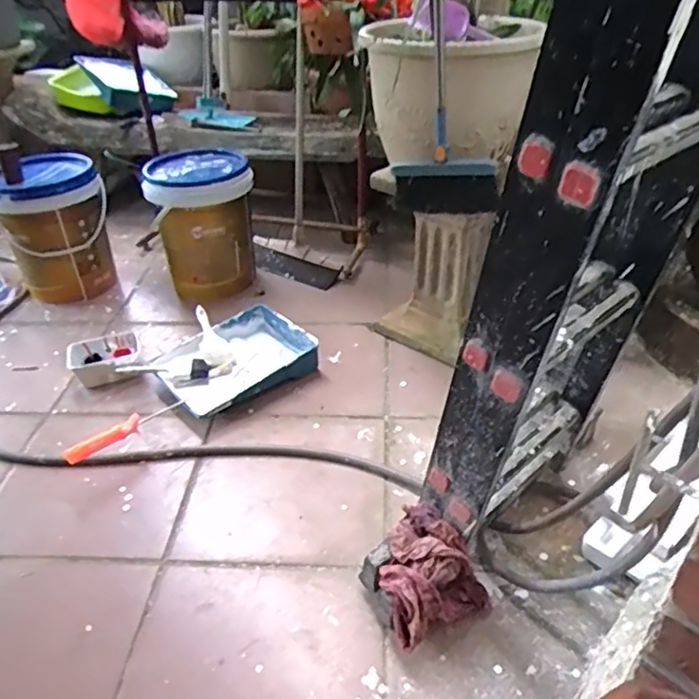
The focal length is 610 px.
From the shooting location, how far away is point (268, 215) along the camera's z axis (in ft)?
6.952

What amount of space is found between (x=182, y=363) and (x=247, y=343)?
7.01 inches

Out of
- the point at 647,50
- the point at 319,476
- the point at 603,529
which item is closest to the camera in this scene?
the point at 647,50

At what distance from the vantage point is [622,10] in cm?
51.0

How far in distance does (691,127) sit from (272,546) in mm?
913

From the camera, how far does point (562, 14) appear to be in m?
0.550

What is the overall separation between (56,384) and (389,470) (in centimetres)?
87.8

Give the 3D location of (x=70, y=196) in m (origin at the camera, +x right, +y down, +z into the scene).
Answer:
(-0.800, -0.440, 1.743)

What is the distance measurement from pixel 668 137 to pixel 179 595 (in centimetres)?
98.7

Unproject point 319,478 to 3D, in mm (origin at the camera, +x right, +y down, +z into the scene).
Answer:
(-61, 265, 1248)

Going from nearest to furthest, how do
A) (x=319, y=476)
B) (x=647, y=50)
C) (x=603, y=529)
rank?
(x=647, y=50) < (x=603, y=529) < (x=319, y=476)

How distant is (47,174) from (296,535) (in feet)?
4.237

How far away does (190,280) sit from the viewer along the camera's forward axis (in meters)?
1.791

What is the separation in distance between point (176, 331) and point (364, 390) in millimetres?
584

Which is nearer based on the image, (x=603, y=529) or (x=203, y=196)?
(x=603, y=529)

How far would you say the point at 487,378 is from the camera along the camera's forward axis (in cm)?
80.0

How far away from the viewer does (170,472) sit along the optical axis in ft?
4.146

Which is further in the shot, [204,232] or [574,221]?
[204,232]

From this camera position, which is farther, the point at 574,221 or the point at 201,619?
the point at 201,619

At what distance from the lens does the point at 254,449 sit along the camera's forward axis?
1.319 metres

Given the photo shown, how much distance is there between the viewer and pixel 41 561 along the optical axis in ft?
3.677

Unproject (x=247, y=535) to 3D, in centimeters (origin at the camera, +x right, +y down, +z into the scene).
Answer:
(-18.8, 34.2, 111.9)

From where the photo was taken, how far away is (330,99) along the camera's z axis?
6.066 feet
